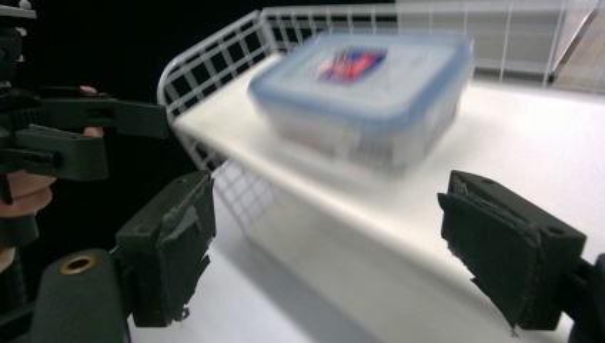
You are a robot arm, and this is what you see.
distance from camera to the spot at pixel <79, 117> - 8.5in
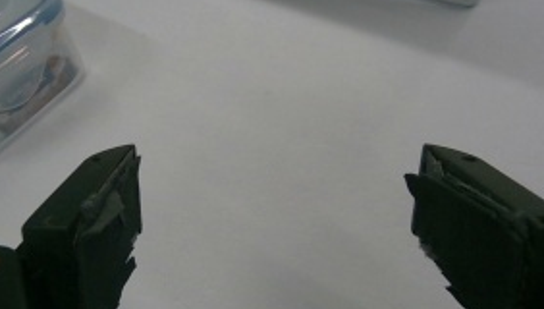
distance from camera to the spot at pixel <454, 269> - 3.5in
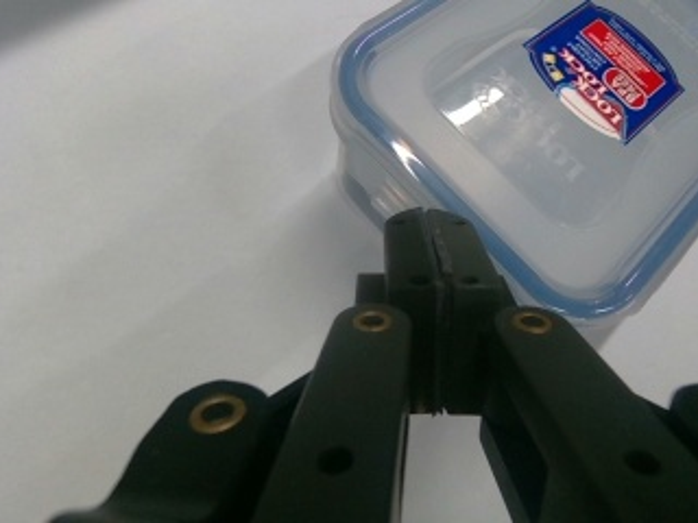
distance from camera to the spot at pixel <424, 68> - 4.4in
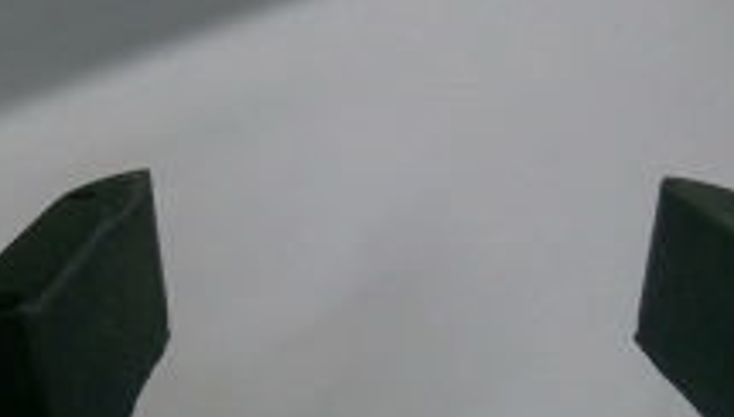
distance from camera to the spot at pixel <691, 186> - 4.1in
